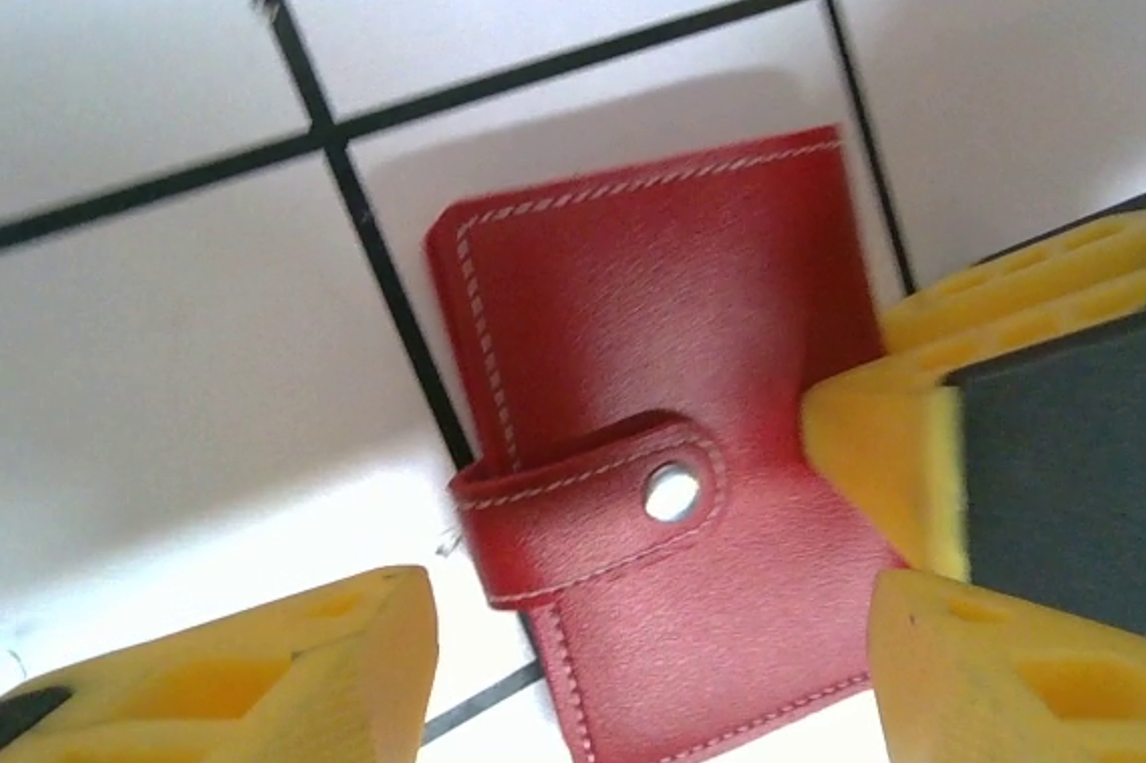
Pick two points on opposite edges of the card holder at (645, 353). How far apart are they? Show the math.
Actual span ≈ 10.7 cm
Edges: (615, 169), (735, 745)
Apparent span = √((735 - 615)² + (745 - 169)²) = 588 px
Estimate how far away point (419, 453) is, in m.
0.134
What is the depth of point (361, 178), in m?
0.128
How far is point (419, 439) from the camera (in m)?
0.134
